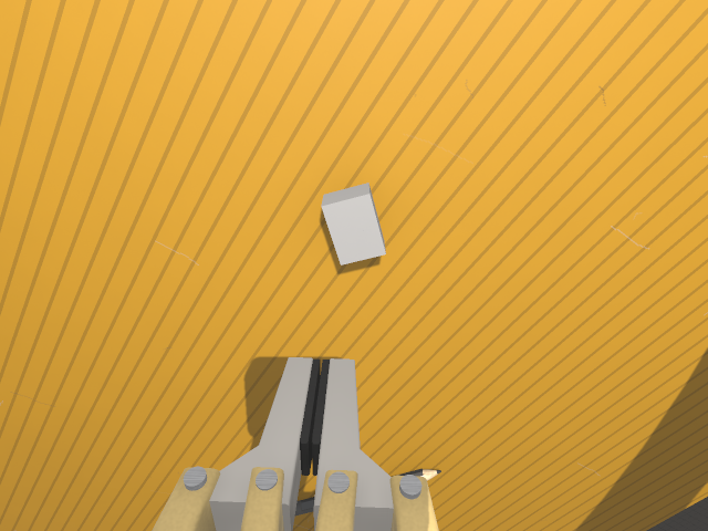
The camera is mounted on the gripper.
The direct distance between the block at x=353, y=224 and the spot at pixel x=677, y=469 works out to 356 millimetres.
The direct distance between the spot at pixel x=553, y=142 and the spot at pixel x=700, y=249 works out to 120 millimetres.
The direct distance between the spot at pixel x=562, y=102 and the spot at pixel x=680, y=441 works out to 298 millimetres.
